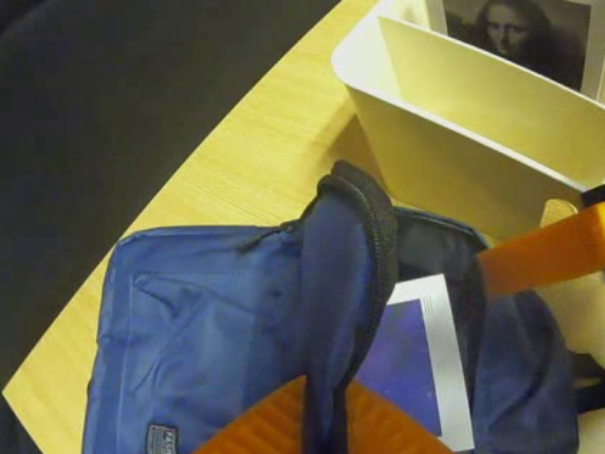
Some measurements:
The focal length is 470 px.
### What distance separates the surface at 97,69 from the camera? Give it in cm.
39.3 cm

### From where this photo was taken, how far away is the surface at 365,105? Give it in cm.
34.4 cm

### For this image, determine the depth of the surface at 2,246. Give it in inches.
15.9 in

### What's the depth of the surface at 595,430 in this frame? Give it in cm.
29.9 cm

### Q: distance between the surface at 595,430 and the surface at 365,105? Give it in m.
0.371 m

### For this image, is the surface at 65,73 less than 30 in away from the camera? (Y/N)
Y

